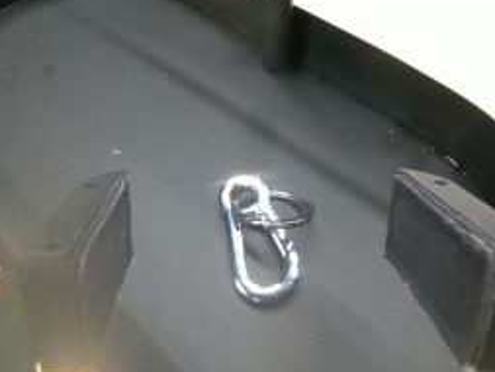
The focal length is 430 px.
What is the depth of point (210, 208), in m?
0.167
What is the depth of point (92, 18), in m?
0.237
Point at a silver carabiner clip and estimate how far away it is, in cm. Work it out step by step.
Location: (247, 196)
Endpoints: (245, 298), (269, 191)
Size in the image = √((269 - 245)² + (298 - 191)²) = 110 px
Physical size ≈ 4.2 cm
Depth = focal length × physical size / size in the image = 430 × 4.2 / 110 = 16.4 cm
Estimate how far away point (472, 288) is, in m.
0.073
